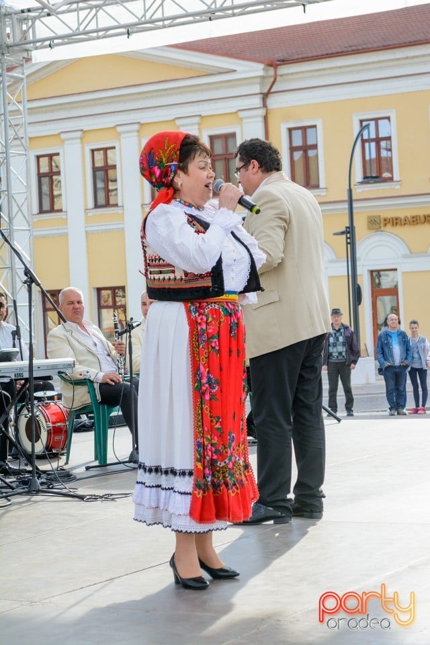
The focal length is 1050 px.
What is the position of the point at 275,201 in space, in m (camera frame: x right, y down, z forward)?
(0.32, -0.63, 5.45)

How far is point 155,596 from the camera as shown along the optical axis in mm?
3998

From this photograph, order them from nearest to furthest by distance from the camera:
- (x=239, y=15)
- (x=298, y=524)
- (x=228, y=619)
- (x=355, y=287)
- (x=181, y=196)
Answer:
(x=228, y=619), (x=181, y=196), (x=298, y=524), (x=239, y=15), (x=355, y=287)

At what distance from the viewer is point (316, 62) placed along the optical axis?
3027 centimetres

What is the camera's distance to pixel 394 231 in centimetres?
2967

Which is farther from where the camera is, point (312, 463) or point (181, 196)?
point (312, 463)

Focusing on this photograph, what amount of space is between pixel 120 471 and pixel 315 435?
2.59m

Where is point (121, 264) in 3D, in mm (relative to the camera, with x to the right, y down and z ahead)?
(-2937, -1821, 32812)

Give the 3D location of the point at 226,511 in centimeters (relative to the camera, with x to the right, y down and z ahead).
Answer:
(4, 74, 411)

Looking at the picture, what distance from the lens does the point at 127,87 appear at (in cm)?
3272

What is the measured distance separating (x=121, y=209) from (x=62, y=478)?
84.3 feet

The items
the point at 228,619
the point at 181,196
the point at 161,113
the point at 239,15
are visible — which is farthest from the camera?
the point at 161,113

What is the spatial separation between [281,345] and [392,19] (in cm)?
2915

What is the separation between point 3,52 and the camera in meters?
16.3

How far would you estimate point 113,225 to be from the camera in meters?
32.9

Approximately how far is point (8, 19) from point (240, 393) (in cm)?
1346

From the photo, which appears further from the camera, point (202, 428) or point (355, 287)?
point (355, 287)

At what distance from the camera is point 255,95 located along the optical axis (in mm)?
31156

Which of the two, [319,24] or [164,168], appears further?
[319,24]

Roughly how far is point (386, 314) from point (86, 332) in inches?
867

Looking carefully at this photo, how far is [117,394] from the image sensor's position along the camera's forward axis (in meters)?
8.27

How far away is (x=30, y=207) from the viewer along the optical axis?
17.9m

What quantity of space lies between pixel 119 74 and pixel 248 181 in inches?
1120
